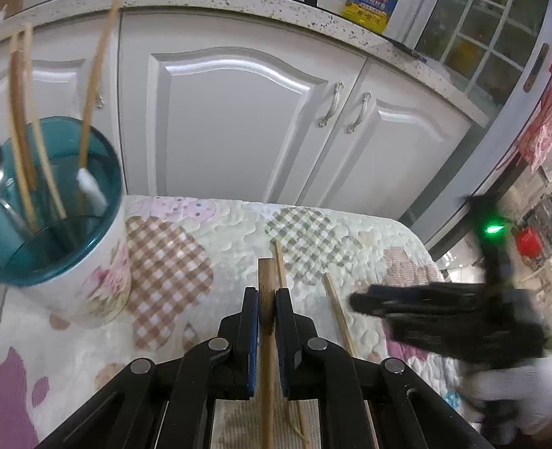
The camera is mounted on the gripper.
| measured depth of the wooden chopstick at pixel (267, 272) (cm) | 11.6 |
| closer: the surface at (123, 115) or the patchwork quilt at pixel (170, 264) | patchwork quilt at pixel (170, 264) |
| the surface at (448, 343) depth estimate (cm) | 11.2 |
